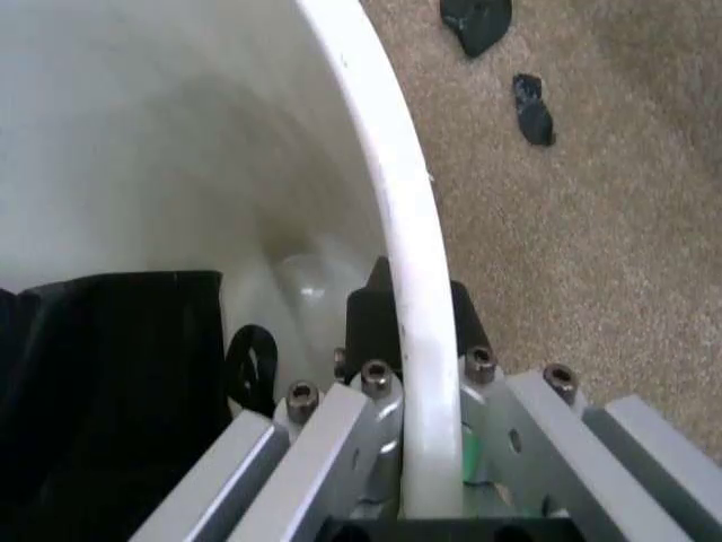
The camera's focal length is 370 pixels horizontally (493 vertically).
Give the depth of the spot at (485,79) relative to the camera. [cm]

32.3 centimeters.

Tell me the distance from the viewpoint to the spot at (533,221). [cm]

30.0 centimeters.

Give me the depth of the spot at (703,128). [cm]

27.1 centimeters.

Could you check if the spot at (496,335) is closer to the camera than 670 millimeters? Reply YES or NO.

YES.

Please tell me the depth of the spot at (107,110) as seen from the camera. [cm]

16.8 centimeters.

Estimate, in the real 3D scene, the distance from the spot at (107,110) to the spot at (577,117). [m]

0.326 meters.

